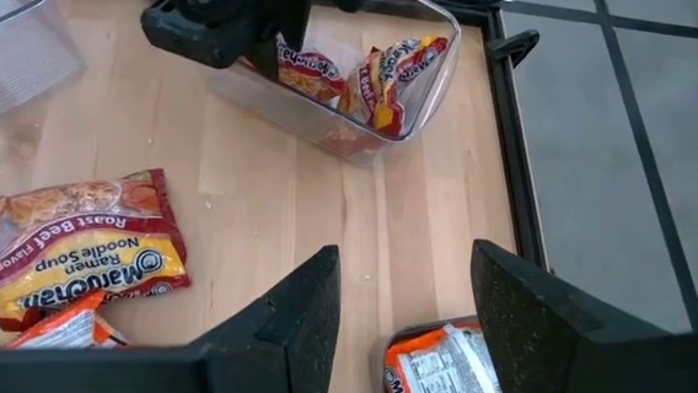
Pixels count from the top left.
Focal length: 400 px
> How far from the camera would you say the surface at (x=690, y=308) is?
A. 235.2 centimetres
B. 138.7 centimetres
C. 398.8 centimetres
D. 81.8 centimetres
B
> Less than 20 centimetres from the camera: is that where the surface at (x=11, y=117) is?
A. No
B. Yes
A
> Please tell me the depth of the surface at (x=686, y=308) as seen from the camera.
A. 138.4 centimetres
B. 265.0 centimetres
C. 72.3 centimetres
A
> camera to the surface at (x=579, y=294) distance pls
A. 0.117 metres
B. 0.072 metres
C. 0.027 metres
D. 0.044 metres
B
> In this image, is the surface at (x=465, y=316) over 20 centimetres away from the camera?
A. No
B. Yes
B
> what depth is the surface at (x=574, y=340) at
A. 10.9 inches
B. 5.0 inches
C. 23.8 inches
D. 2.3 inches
D
